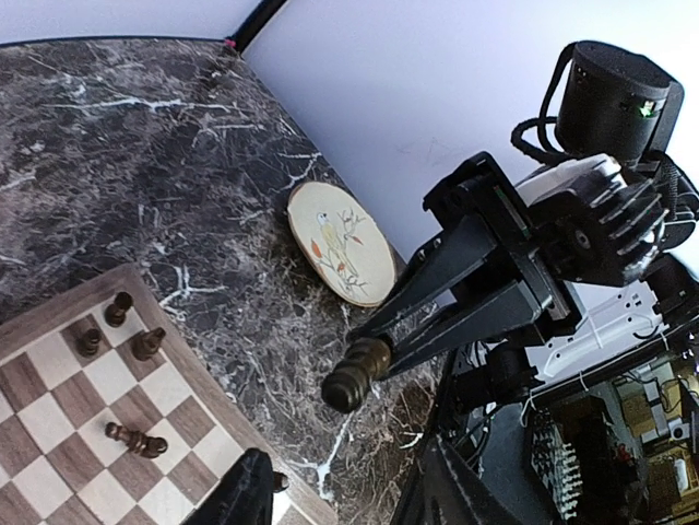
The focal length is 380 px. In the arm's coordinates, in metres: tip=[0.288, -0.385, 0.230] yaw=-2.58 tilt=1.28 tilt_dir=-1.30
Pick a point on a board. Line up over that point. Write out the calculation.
Board: pixel (67, 475)
Going straight down, the gripper lands at: (148, 488)
Error right in the picture ≈ -0.056 m
Error up in the picture ≈ -0.008 m (measured parallel to the ground, though from here the point appears above the landing spot)
Picture right, in the arm's axes = (cos(yaw), sin(yaw)) = (cos(-2.58), sin(-2.58)) = (-0.846, -0.533)
Picture up, in the arm's axes = (-sin(yaw), cos(yaw)) = (0.533, -0.846)
Move = error right · picture right + error up · picture up = -0.056 · (-0.846, -0.533) + (-0.008) · (0.533, -0.846) = (0.043, 0.037) m
Target = tip + move = (0.288, -0.385) + (0.043, 0.037) = (0.331, -0.348) m
Distance to move = √(0.043² + 0.037²) = 0.057 m
Lined up before moving (within 0.02 m)? 0.057 ≥ 0.02, so no
